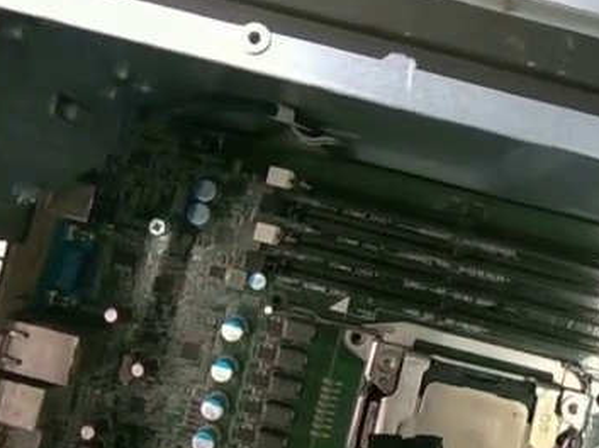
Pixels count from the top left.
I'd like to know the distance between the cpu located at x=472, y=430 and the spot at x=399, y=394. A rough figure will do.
About 3 centimetres.

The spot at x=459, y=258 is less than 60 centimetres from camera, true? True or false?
True.

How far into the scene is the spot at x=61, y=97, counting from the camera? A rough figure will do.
About 17 centimetres.

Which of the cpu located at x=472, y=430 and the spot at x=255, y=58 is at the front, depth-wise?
The spot at x=255, y=58.

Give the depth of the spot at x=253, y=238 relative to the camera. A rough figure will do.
About 25 centimetres.

